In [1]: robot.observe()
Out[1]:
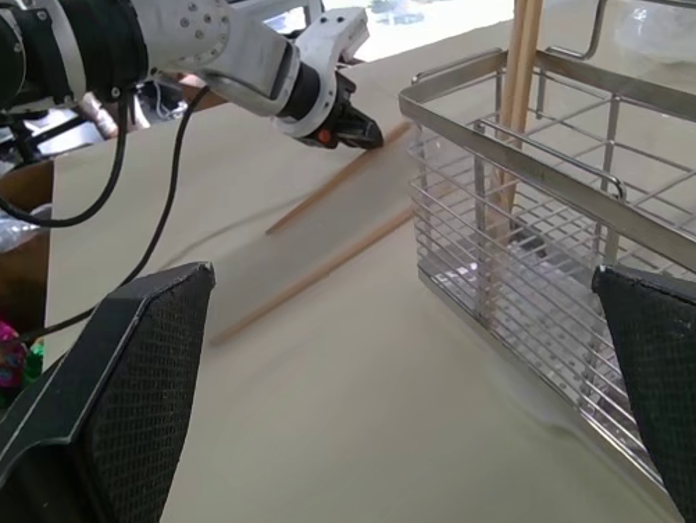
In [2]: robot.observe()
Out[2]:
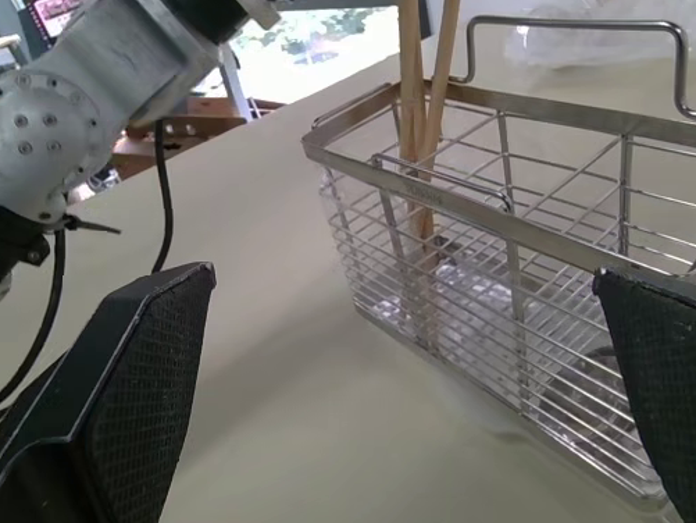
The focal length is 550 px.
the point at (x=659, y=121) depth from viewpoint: 8.5 in
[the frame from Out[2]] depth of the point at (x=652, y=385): 3.4 in
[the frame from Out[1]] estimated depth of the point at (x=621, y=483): 9.9 in
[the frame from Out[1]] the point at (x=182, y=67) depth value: 14.0 in
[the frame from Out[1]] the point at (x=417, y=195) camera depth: 12.8 in
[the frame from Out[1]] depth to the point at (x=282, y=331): 14.1 in
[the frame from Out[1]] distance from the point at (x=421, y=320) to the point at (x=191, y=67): 8.9 in
